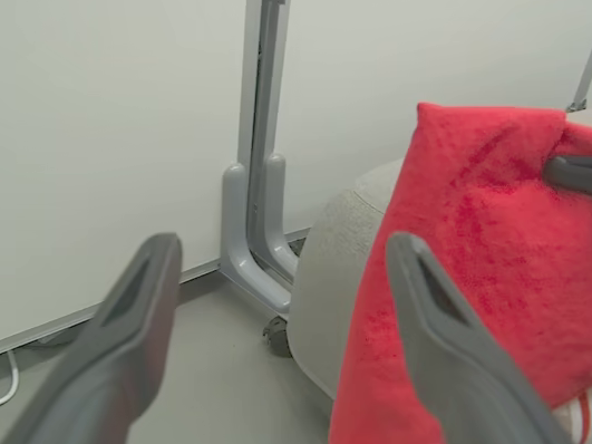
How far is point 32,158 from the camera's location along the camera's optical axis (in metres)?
0.61

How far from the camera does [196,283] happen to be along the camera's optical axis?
943 millimetres

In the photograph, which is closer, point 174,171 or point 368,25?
point 174,171

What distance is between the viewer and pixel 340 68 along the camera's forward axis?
86.5cm

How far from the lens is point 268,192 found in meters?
0.88

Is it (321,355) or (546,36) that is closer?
(321,355)

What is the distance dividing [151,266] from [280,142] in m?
0.78

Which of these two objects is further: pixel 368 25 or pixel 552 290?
pixel 368 25

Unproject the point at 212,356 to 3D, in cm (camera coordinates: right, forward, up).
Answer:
(-12.1, 79.9, -19.6)

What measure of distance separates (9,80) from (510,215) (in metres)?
0.54

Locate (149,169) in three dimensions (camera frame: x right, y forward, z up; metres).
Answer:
(-0.191, 0.716, 0.070)

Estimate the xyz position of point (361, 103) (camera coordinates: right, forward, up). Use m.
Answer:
(0.115, 0.936, 0.205)

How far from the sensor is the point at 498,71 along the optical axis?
1180 millimetres

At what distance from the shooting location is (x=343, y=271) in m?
0.54

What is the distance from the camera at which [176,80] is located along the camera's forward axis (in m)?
0.69

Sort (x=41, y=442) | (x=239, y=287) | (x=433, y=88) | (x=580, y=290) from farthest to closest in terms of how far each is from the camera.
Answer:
(x=433, y=88) → (x=239, y=287) → (x=580, y=290) → (x=41, y=442)

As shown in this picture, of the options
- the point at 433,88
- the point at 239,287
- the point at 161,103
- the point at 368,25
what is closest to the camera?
the point at 161,103

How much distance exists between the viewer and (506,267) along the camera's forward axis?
0.603 feet

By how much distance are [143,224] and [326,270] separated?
30.0 cm

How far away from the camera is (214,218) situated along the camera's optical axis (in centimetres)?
83.3

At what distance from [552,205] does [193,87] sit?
0.59 m

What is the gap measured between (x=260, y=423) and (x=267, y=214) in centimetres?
33.1

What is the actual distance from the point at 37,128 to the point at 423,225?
1.738 ft
